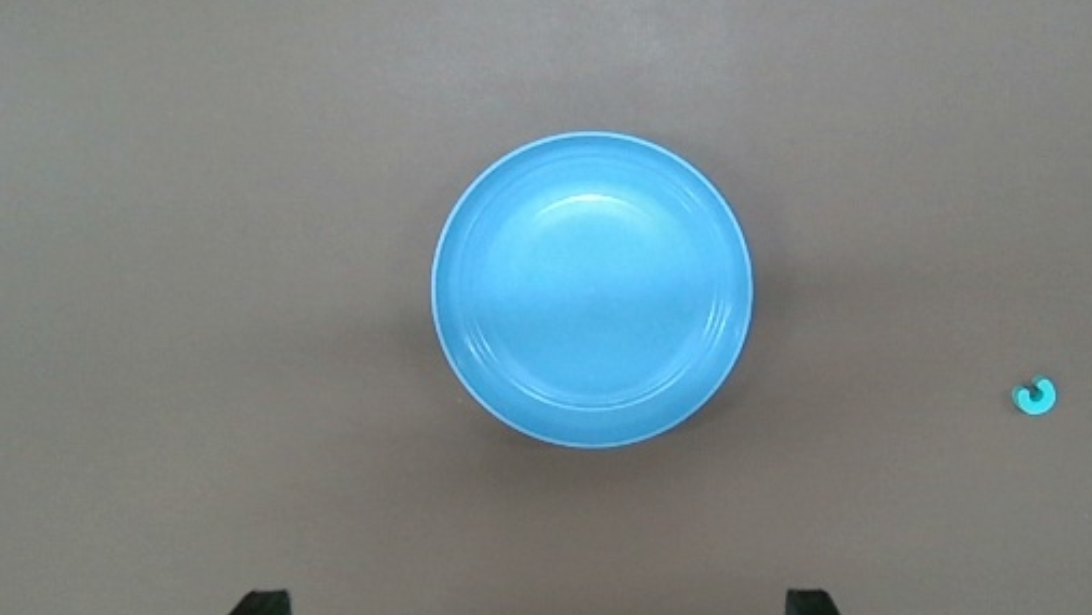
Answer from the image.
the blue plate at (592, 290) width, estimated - 0.20 metres.
